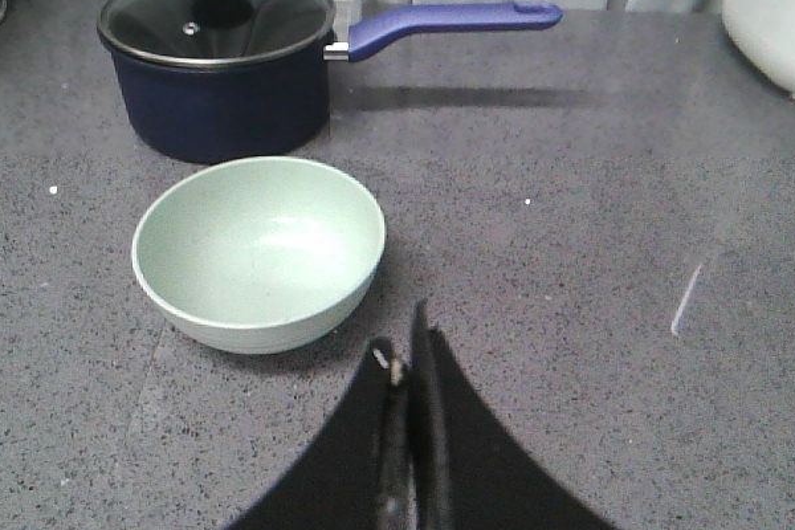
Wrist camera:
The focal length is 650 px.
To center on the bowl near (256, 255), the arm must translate left.
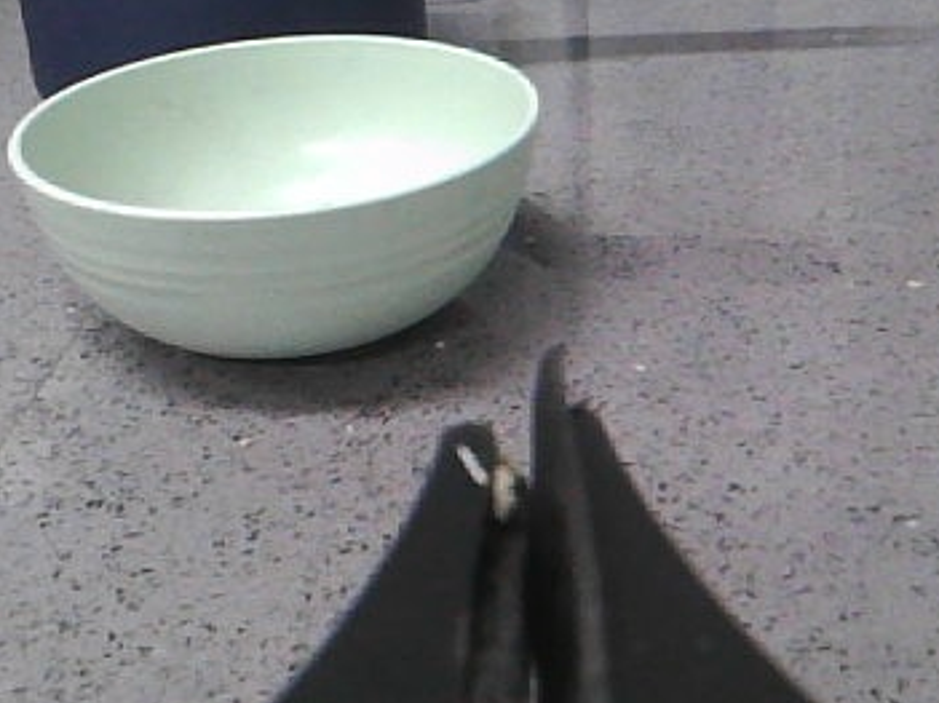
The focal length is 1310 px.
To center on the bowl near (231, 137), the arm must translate left.
